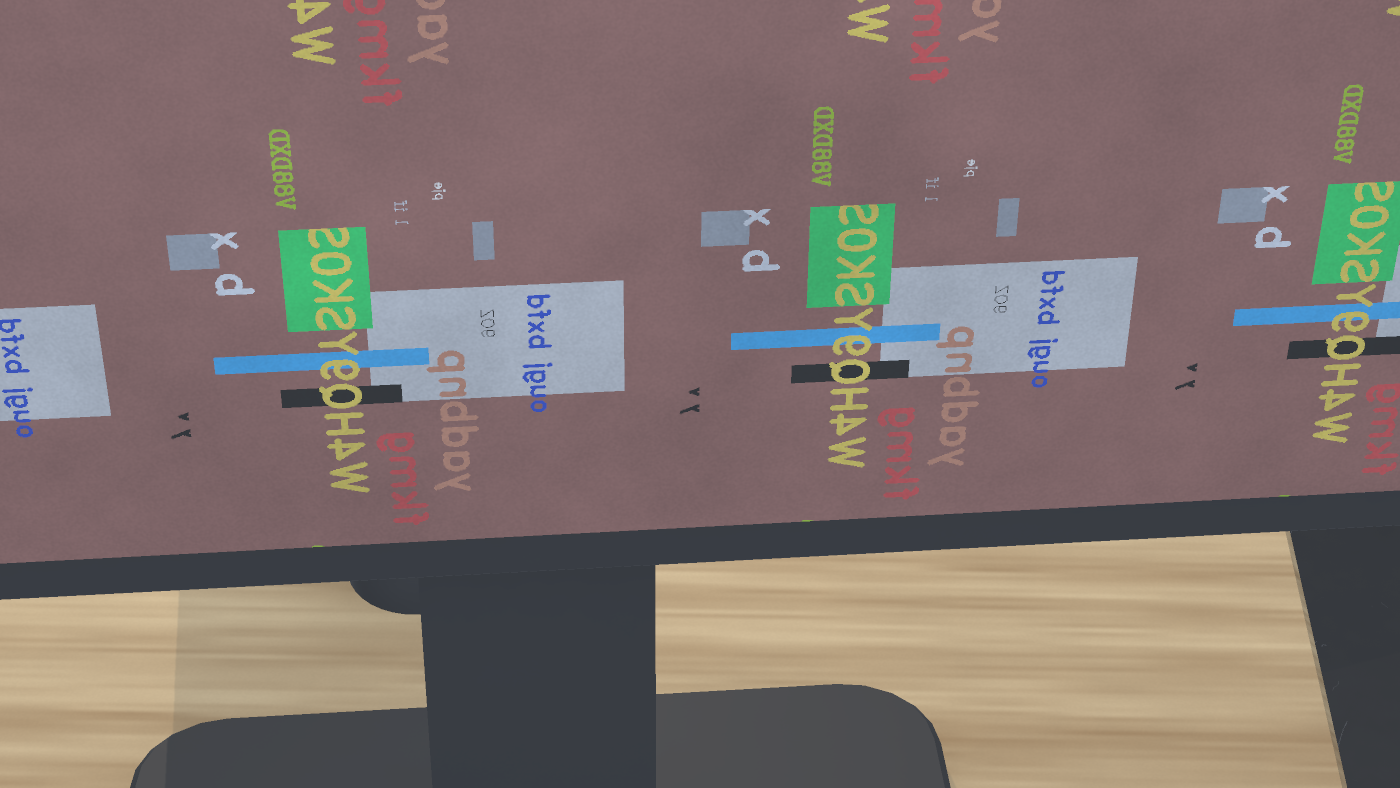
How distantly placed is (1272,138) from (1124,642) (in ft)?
0.876

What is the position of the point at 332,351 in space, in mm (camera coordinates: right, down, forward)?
(-78, -9, 622)

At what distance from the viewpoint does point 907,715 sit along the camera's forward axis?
0.807 m

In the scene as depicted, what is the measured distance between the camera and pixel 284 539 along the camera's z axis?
2.141ft

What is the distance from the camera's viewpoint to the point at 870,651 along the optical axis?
842mm

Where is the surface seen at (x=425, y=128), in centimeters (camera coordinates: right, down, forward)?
(-5.5, -5.3, 59.0)

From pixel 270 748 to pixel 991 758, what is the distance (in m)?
0.198

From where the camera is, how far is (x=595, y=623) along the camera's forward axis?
0.690 metres

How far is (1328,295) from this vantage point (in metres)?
0.637

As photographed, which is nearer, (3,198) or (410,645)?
(3,198)

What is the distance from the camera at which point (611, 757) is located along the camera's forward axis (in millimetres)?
718

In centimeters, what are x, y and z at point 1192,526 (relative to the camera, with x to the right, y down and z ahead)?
(11.4, 3.1, 67.5)

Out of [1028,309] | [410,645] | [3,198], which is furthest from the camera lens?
[410,645]

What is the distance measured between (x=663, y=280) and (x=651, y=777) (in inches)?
6.24

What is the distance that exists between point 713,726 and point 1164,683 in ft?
0.433

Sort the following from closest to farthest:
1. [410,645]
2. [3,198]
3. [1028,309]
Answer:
[3,198] → [1028,309] → [410,645]

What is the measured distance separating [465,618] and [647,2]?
175 mm

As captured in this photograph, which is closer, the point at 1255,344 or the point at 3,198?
the point at 3,198

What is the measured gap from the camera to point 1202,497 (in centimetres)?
67.0

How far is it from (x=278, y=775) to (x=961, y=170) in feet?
0.942

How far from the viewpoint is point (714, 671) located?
0.835 m

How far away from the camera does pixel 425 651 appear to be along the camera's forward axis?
691 millimetres
